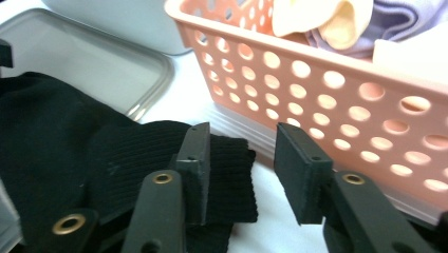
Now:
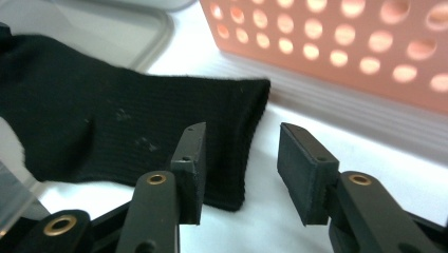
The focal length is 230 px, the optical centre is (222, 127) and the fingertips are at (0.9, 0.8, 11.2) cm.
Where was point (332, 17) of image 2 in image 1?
[315, 85]
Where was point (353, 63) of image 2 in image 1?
[335, 127]
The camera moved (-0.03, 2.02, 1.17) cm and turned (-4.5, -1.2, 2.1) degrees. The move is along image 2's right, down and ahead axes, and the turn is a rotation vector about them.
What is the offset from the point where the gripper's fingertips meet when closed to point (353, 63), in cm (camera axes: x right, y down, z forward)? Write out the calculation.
Same point in image 1: (335, 127)
Lens distortion: small
With the camera's turn undone = (335, 127) rotated by (4.5, 1.2, -2.1) degrees = (341, 105)
Shift in y = 105 - 63 = 42 px
Pixels from centre = 105 - 127 = -22 px
Depth = (focal length * move down - pixels from centre * move ahead) / shift = (230 * 2.02 - (-22) * 1.17) / 42 = (464.6 - (-25.74)) / 42 = 490.34 / 42 = 11.7 cm
Right of the camera = (x - centre x) * depth / focal length = (353 - 222) * 11.7 / 230 = 6.7 cm
Down from the camera = (y - centre y) * depth / focal length = (63 - 127) * 11.7 / 230 = -3.3 cm
Offset = (right, down, depth) - fingertips = (6.7, -3.3, 11.7) - (0.9, 0.8, 11.2) = (5.8, -4.1, 0.5) cm
Is that point where the fingertips would close? no
